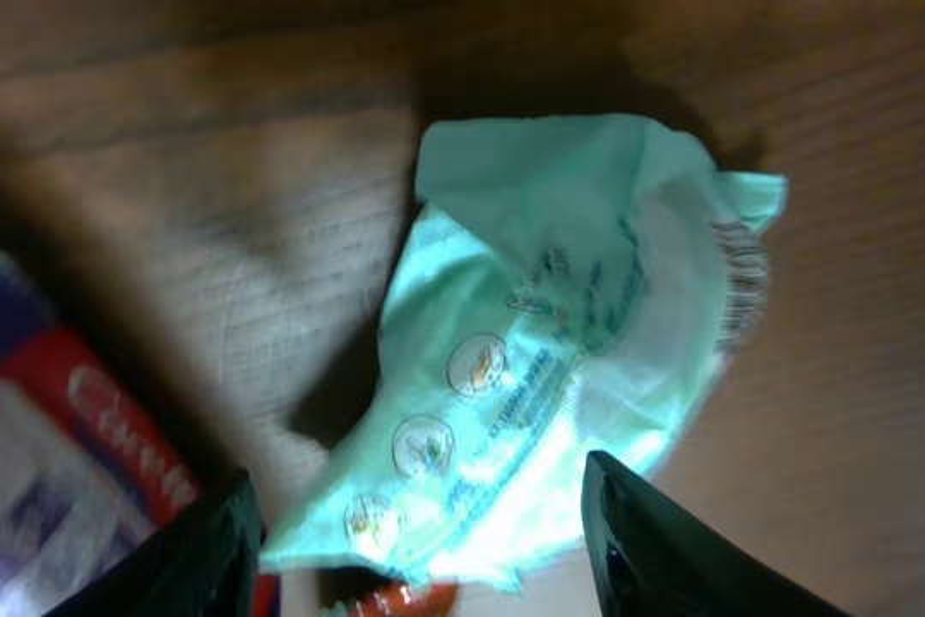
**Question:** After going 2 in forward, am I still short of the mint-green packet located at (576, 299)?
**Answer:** No.

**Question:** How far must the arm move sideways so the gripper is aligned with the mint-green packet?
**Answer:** 1.2 in to the right.

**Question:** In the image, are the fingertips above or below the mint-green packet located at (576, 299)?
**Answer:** Below.

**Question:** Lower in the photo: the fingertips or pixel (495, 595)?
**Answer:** Pixel (495, 595).

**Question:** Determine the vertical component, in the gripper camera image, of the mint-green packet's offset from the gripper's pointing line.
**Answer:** 1.2 in up.

